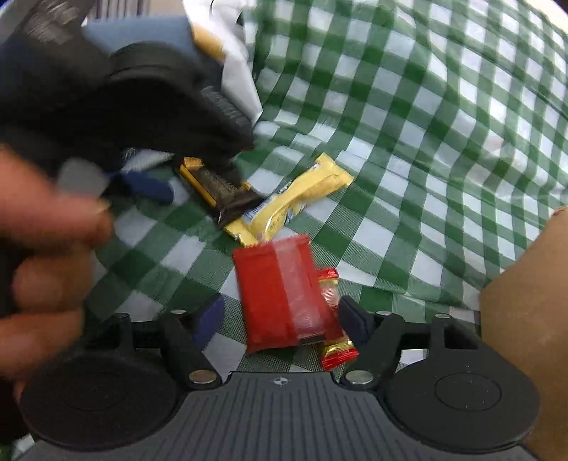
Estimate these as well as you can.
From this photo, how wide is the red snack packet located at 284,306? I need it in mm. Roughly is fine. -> Just about 46 millimetres.
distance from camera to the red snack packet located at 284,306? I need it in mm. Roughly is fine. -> About 144 millimetres from the camera.
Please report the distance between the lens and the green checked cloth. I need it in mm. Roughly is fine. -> 267 millimetres, roughly.
